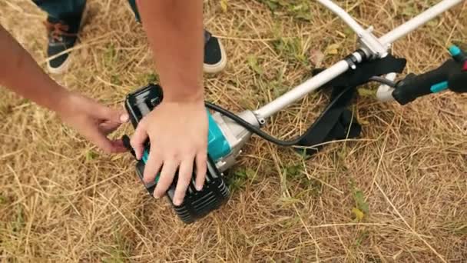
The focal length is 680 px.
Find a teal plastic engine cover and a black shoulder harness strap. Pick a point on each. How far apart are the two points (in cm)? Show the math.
Teal plastic engine cover: pixel (213, 141), depth ≈ 125.6 cm
Black shoulder harness strap: pixel (340, 103), depth ≈ 150.2 cm
Gap across the image ≈ 28.8 cm
Depth gap = 150.2 − 125.6 = 24.6 cm
Straight-line distance = √(gap across the image² + depth gap²) = √(28.8² + 24.6²) = 37.9 cm
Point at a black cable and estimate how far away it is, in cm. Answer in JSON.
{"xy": [263, 133], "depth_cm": 137.5}
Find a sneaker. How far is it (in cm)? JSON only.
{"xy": [61, 41], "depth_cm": 167.5}
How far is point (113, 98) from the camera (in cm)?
161.4
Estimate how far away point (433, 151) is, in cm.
150.9
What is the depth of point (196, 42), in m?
0.998
